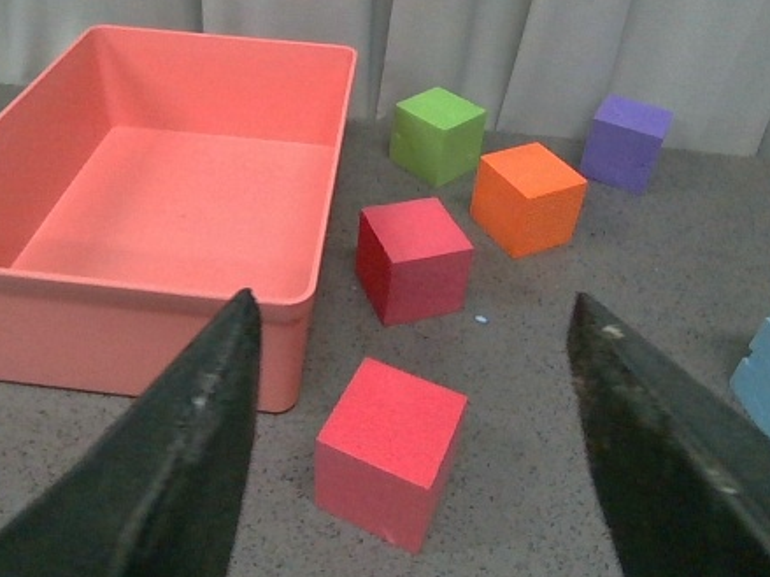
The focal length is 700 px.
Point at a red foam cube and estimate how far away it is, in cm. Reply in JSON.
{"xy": [386, 441], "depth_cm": 33.8}
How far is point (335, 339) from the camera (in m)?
0.467
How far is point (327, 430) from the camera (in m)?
0.342
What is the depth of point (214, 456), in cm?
7.6
